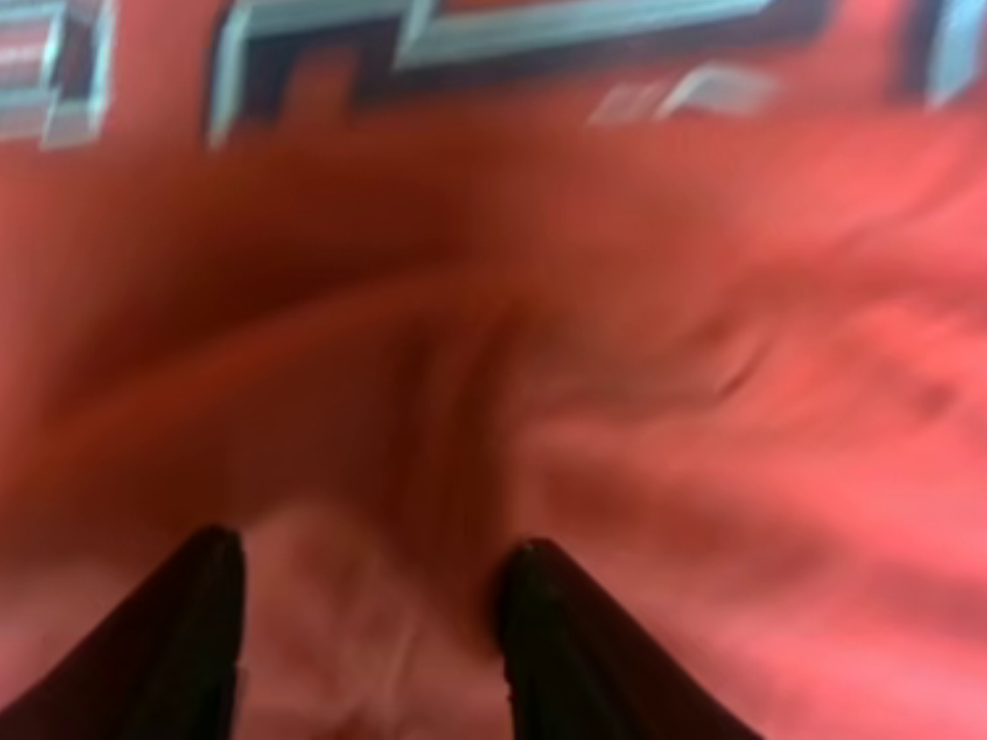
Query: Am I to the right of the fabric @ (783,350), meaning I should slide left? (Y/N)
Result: N.
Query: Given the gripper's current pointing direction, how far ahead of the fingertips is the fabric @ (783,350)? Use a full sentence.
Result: Moving straight along its axis, the tool tip reaches the level of the fabric @ (783,350) after 3.5 centimetres.
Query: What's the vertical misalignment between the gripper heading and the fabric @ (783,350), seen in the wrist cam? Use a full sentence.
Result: Relative to where the jaws point in the wrist view, the fabric @ (783,350) is 0.8 centimetres up.
